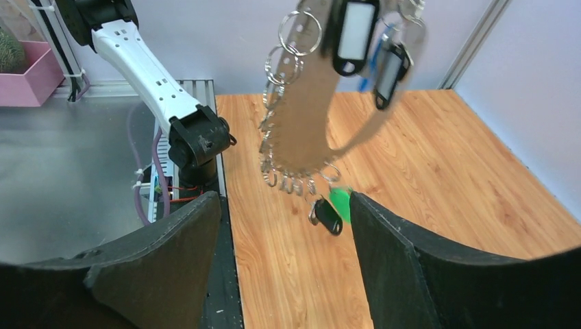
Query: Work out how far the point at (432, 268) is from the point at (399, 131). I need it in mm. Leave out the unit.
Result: 703
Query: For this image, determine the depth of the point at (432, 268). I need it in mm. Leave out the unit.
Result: 66
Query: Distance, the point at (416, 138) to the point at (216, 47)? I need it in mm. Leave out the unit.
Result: 525
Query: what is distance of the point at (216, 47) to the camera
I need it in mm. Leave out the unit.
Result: 684
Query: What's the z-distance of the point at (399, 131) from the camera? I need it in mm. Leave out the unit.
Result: 719
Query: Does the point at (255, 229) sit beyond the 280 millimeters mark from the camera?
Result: yes
